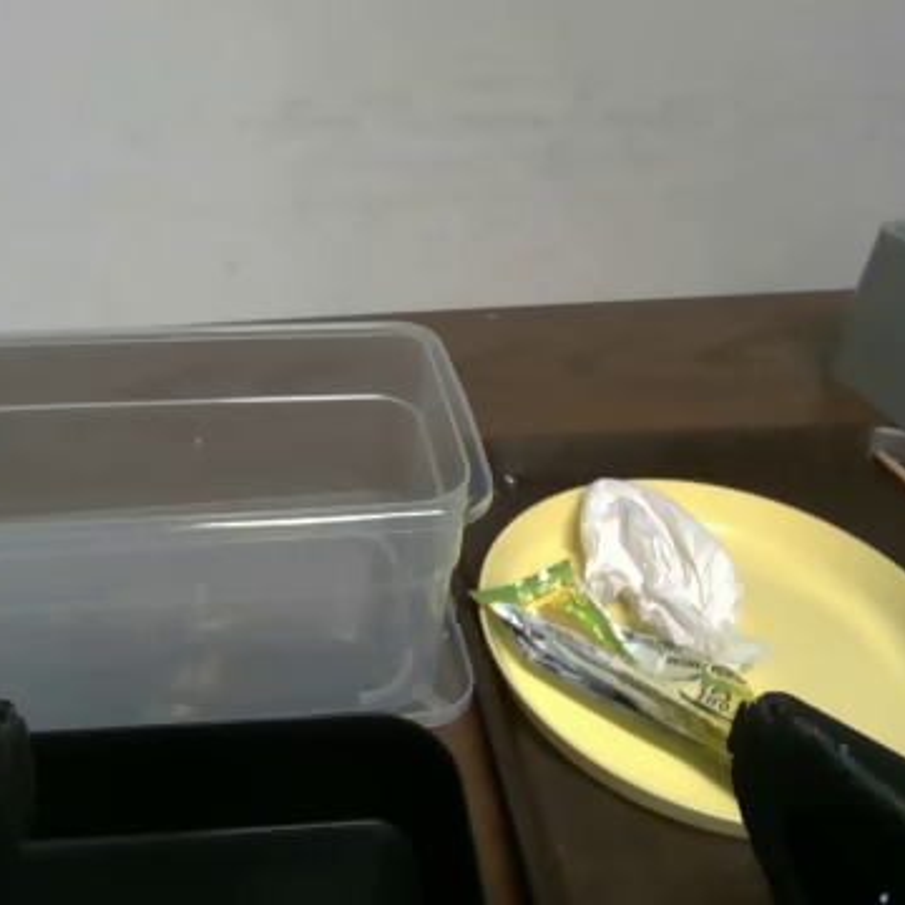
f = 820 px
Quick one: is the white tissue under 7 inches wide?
yes
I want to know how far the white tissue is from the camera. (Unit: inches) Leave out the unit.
13.2
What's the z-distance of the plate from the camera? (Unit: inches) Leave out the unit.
12.7
